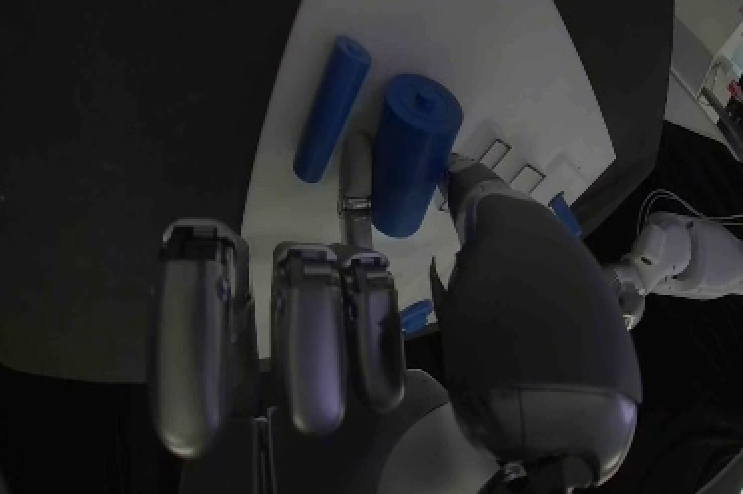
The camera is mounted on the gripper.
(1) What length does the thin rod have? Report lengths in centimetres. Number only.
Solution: 4.9
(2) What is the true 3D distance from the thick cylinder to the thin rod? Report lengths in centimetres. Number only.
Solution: 3.2
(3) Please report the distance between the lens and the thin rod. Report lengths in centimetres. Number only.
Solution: 8.9
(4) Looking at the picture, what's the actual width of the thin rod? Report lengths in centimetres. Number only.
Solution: 1.4
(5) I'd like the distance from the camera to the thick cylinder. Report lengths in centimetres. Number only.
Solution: 9.8
